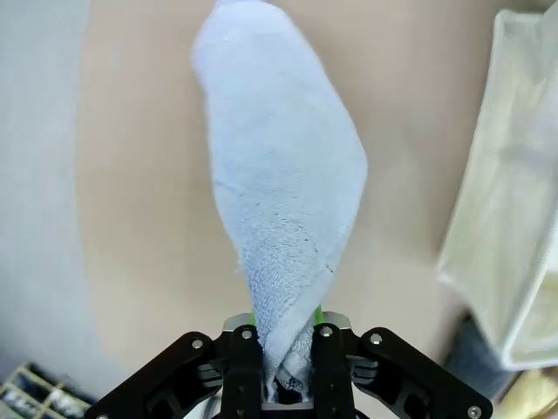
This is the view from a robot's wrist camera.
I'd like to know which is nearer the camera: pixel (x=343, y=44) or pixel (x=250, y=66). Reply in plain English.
Pixel (x=250, y=66) is nearer.
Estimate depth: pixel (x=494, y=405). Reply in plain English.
Depth: 36.1 cm.
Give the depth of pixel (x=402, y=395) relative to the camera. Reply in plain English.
Looks like 8.8 cm.
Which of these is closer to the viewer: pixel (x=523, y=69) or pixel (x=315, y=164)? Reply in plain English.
Pixel (x=315, y=164), it seems.
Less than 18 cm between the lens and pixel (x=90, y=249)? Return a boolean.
False
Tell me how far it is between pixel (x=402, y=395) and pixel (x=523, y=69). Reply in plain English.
About 24.2 cm.
